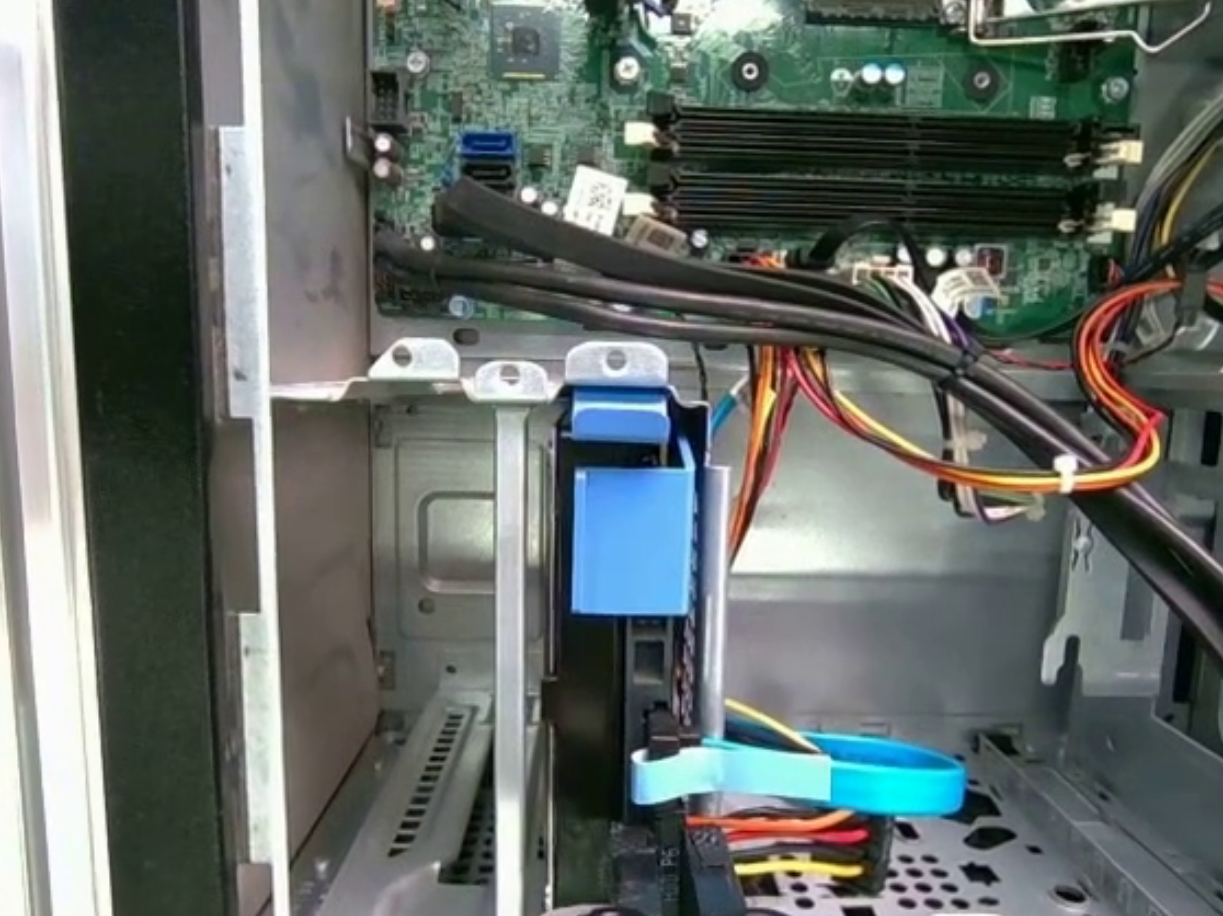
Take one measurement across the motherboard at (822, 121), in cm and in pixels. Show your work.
Actual size ~ 23.9 cm
Edge pixels: (370, 47), (1120, 171)
Apparent size = sqrt((1120 - 370)**2 + (171 - 47)**2) = 760 px
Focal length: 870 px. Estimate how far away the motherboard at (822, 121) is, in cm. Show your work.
Distance from the camera = focal length * actual size / apparent size = 870 * 23.9 / 760 = 27.4 cm
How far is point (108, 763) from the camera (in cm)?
13.8
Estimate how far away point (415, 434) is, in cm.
30.2
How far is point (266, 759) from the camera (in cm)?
14.6
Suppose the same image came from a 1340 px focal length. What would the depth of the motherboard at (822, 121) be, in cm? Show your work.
Distance from the camera = focal length * actual size / apparent size = 1340 * 23.9 / 760 = 42.1 cm
